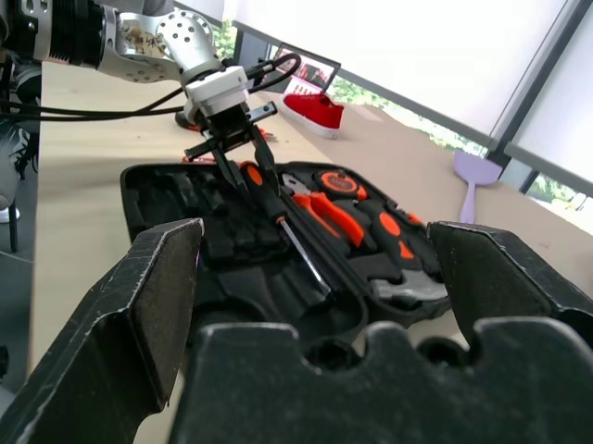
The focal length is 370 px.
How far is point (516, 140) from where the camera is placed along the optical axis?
82.0 cm

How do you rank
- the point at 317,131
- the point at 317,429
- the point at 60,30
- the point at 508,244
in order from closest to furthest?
1. the point at 317,429
2. the point at 508,244
3. the point at 60,30
4. the point at 317,131

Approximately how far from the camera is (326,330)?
25.6 centimetres

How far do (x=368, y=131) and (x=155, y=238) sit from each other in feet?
2.67

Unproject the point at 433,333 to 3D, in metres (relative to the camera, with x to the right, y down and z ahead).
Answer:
(0.116, 0.094, 0.298)

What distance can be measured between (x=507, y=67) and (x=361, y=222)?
68.0 cm

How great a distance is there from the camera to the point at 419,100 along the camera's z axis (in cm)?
95.9

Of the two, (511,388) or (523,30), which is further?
(523,30)

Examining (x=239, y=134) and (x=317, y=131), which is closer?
(x=239, y=134)

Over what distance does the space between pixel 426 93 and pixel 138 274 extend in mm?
1011

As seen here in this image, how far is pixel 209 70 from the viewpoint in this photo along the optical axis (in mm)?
330

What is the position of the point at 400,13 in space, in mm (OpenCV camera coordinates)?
(292, -554, 977)

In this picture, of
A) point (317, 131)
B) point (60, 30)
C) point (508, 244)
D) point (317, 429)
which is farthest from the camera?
point (317, 131)

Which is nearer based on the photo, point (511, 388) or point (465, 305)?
point (511, 388)

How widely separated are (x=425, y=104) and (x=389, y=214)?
25.97 inches

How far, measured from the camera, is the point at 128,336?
60 mm

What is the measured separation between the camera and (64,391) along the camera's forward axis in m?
0.05

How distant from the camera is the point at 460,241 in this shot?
8.6 cm

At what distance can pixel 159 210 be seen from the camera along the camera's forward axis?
33.6 centimetres

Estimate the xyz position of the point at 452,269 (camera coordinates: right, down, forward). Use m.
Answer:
(0.040, 0.013, 0.090)

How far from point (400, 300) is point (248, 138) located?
21.4 cm

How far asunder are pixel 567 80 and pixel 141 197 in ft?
2.81

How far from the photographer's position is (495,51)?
818 millimetres
